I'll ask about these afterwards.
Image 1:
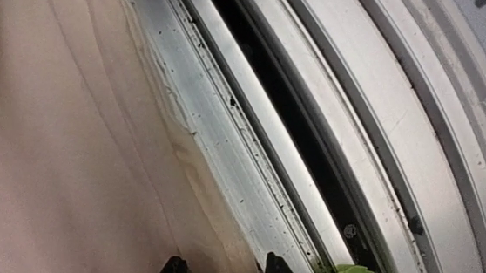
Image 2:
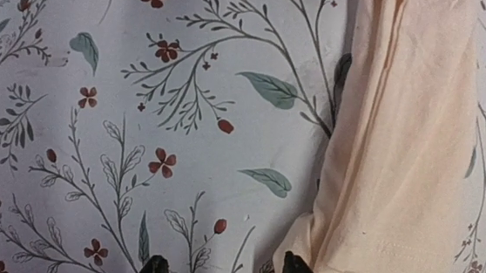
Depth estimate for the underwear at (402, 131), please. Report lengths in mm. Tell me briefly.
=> Looks like 121 millimetres.
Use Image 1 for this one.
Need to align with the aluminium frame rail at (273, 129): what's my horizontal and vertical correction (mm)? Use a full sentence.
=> Move 20 millimetres to the right and 30 millimetres up to align with the aluminium frame rail at (273, 129).
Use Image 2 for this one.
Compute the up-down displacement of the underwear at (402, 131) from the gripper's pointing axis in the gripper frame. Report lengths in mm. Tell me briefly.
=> Move 30 millimetres up.
